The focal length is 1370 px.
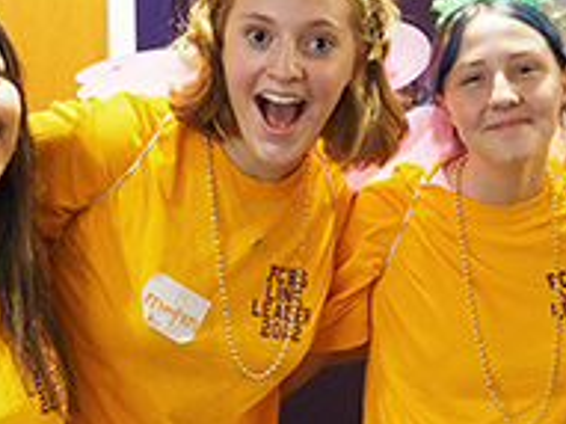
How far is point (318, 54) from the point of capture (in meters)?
1.92

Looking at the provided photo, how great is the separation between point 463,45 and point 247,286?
47cm

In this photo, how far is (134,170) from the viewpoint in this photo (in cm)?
205

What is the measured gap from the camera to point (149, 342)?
6.60ft

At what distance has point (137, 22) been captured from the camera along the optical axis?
3.52 metres

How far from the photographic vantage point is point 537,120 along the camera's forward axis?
6.19 ft

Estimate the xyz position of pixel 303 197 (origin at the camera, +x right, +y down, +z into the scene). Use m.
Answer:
(0.03, -0.02, 2.05)

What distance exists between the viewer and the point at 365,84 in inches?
78.9

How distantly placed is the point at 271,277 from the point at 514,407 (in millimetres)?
401

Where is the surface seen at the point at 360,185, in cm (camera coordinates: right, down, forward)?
(12, -4, 218)

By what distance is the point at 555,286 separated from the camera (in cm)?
197

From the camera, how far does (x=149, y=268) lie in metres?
2.01

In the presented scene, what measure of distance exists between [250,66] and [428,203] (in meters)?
0.35

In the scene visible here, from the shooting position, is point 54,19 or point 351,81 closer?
point 351,81

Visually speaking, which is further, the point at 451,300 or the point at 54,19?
the point at 54,19

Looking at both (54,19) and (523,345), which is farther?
(54,19)

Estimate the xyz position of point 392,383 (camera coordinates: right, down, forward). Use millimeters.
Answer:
(166, 258, 2068)

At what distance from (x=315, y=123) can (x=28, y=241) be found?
1.35 ft

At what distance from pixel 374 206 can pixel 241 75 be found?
33cm

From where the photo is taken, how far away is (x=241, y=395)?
2041 mm

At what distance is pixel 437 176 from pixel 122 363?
53 centimetres
